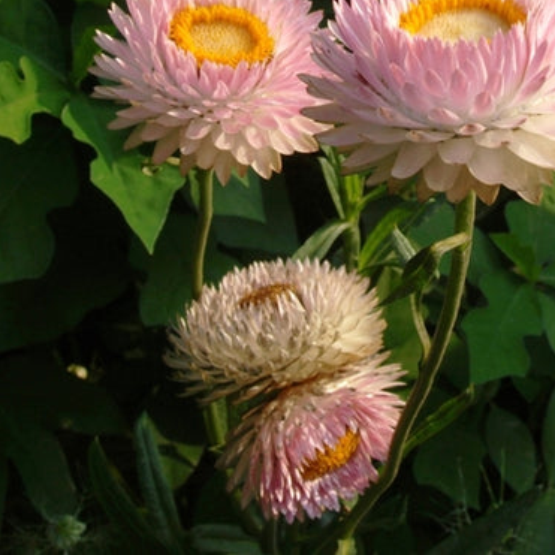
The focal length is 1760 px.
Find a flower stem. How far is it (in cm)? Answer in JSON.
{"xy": [424, 373], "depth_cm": 36.1}
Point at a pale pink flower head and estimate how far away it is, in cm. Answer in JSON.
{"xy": [470, 78], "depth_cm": 33.3}
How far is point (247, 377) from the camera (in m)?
0.381
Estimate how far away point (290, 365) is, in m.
0.381
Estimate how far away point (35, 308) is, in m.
0.557
